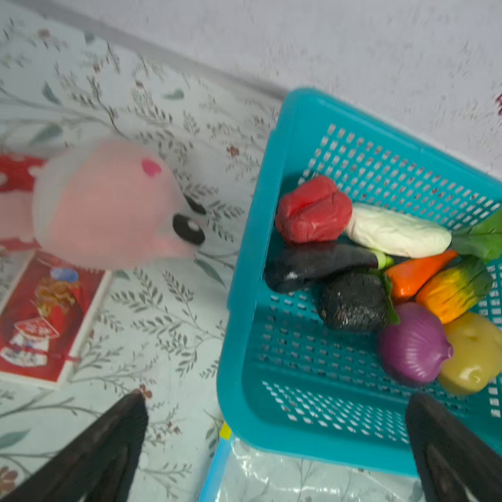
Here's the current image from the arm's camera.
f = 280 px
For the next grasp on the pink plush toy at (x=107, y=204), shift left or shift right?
left
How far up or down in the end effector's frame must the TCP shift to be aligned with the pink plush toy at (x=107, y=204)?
32 mm up
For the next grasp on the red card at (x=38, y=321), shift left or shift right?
left
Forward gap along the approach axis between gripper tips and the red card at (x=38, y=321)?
101 mm
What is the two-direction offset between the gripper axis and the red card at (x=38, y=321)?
171 mm left, 48 mm down
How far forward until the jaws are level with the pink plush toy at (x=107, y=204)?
109 mm
